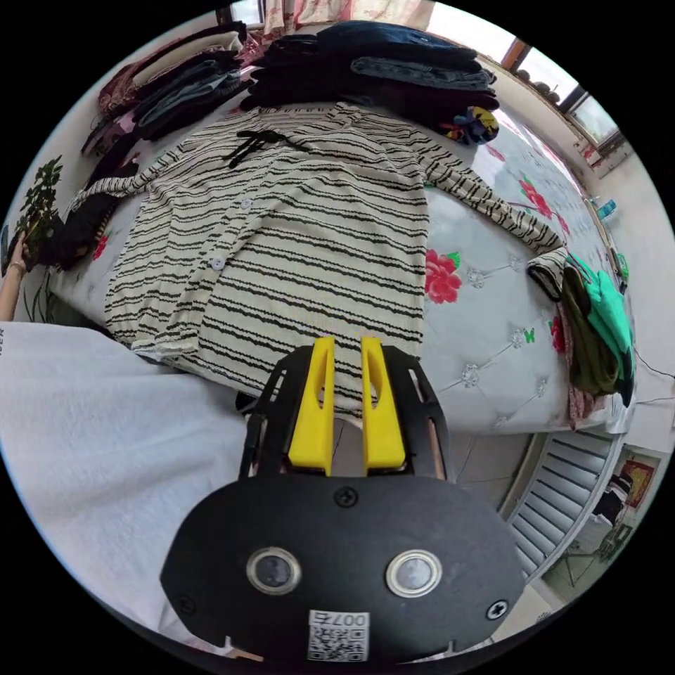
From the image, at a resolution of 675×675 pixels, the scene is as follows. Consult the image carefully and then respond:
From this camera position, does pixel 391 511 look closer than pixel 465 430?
Yes

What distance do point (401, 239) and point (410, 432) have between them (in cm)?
25.7

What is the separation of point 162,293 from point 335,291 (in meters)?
0.269

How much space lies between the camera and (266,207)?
24.0 centimetres

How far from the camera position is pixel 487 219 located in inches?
10.23

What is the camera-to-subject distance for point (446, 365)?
0.232 m

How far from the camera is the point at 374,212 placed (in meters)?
0.239

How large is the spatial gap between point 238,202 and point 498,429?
0.563 metres

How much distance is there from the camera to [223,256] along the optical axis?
0.224m

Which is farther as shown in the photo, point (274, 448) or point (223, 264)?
point (223, 264)

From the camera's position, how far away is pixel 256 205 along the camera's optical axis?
0.792ft

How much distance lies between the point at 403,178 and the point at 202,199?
35.1 cm

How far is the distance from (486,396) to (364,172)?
38.9 centimetres

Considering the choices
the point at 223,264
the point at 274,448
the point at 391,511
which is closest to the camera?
the point at 391,511

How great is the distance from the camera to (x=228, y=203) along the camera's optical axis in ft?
0.812

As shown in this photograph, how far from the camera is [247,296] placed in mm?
228

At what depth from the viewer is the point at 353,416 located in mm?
221

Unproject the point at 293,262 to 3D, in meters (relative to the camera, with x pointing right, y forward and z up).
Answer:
(-0.056, 0.237, 0.103)

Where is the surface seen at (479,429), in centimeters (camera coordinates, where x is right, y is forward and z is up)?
(22.6, 24.6, -13.8)

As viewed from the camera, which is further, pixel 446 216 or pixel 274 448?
pixel 446 216

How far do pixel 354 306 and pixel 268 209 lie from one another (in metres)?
0.183

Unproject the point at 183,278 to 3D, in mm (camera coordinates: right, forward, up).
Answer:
(-231, 232, 97)

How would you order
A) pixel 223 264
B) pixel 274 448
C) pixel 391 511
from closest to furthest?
pixel 391 511
pixel 274 448
pixel 223 264
